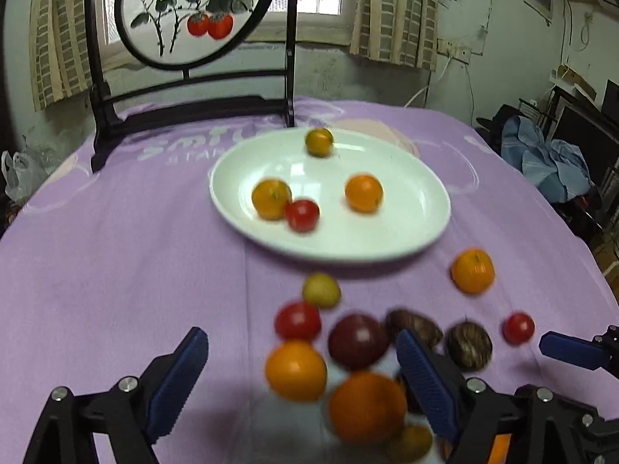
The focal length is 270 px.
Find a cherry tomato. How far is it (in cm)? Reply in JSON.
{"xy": [297, 319], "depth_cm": 16.4}
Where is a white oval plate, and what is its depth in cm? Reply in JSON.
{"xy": [412, 218], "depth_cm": 26.4}
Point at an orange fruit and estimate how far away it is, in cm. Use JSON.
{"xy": [368, 406], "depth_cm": 12.1}
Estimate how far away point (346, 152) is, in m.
0.350
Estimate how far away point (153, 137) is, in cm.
40.2
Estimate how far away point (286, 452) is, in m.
0.127
